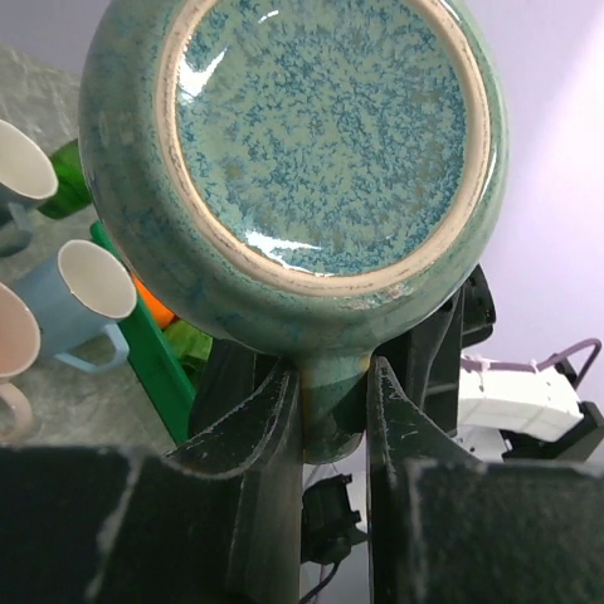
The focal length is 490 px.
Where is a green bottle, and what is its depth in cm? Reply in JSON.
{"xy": [73, 195], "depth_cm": 58.5}
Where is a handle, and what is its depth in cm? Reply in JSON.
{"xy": [112, 330], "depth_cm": 45.0}
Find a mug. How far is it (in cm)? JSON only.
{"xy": [8, 176], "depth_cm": 43.2}
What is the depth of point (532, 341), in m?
0.855
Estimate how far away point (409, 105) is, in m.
0.110
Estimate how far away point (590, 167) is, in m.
0.795
